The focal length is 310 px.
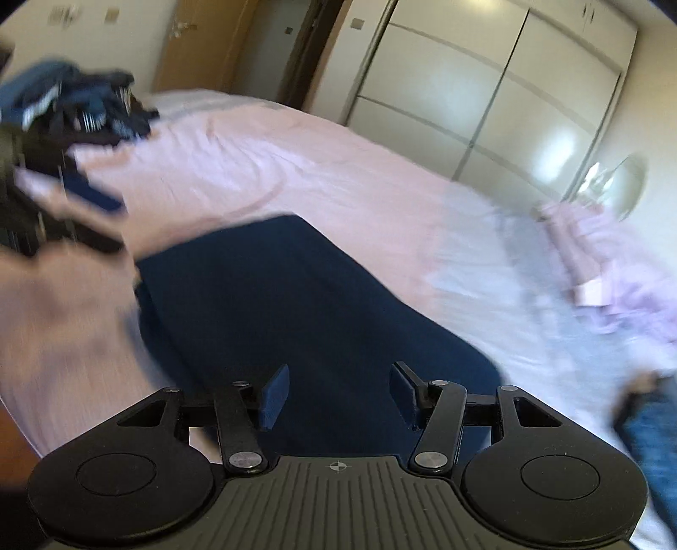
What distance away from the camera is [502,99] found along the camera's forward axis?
5.004 feet

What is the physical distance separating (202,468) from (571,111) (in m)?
2.35

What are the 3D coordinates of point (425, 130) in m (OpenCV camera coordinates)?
(0.530, -1.050, 1.804)

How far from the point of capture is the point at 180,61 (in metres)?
1.51

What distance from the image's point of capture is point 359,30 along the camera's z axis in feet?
4.91

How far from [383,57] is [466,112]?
638 mm

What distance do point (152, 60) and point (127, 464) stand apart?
2.37 meters

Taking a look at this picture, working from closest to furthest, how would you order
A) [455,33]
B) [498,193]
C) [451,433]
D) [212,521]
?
[212,521], [451,433], [455,33], [498,193]

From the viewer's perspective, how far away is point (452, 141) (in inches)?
70.46

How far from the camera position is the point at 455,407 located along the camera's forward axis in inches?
3.20

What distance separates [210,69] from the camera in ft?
5.87

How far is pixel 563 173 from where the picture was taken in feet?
5.37

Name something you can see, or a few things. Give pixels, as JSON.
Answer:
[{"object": "navy sweater", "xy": [295, 303]}]

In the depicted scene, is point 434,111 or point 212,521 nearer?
point 212,521

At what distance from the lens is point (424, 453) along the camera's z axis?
0.06 m

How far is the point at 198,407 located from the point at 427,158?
83.54 inches

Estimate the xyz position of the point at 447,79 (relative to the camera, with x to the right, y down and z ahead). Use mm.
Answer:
(651, -1341, 1568)

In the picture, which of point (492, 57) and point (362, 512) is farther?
point (492, 57)
